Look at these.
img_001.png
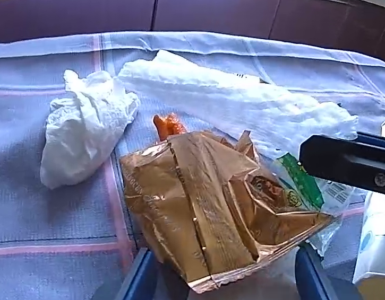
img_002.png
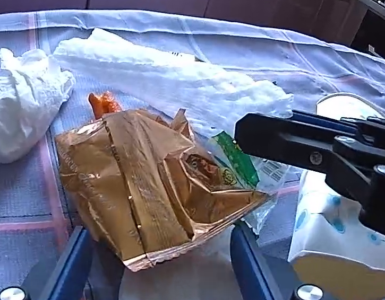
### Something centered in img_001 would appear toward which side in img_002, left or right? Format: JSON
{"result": "left"}

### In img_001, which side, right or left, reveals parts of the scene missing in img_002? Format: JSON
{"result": "left"}

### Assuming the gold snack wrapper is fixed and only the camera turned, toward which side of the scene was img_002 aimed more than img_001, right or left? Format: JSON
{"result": "right"}

